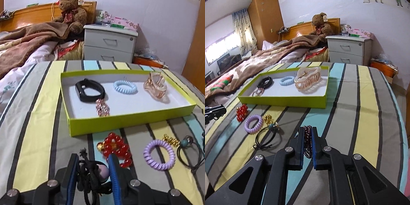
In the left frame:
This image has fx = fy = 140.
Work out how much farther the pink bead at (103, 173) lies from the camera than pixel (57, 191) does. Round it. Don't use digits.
Four centimetres.
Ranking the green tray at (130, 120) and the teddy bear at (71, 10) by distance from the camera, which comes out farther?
The teddy bear.
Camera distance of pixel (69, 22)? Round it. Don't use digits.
One hundred one centimetres.
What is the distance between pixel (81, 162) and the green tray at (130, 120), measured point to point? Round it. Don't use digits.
Twelve centimetres.
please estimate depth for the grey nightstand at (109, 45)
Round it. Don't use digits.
Ninety-seven centimetres.
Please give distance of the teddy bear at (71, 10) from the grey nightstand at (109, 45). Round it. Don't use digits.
Fifty centimetres.
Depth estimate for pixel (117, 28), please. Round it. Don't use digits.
Ninety-seven centimetres.
